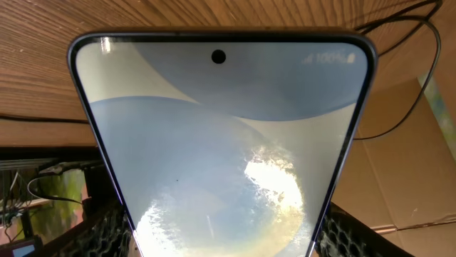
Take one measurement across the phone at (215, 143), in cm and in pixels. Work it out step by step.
Real span ≈ 8.1 cm
Edges: (98, 144), (349, 143)
Apparent span = √((349 - 98)² + (144 - 143)²) = 251 px
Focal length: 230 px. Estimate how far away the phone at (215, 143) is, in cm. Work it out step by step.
Depth = focal length × real span / apparent span = 230 × 8.1 / 251 = 7.4 cm
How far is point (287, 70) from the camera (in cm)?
6.1
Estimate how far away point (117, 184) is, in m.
0.084
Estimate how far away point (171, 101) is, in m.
0.067
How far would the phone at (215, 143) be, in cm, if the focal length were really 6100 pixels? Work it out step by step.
Depth = focal length × real span / apparent span = 6100 × 8.1 / 251 = 196.9 cm
